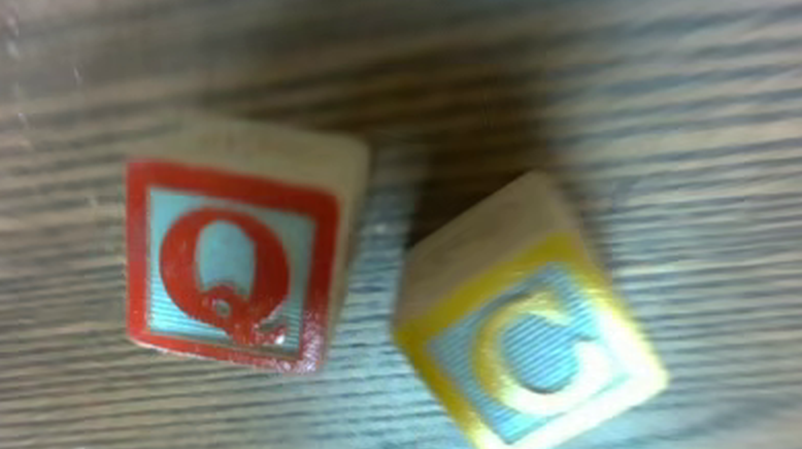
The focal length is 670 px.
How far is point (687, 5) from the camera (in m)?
0.103
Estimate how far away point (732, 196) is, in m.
0.115
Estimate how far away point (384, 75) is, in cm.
11.0
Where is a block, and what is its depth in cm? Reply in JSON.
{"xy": [522, 342], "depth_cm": 9.5}
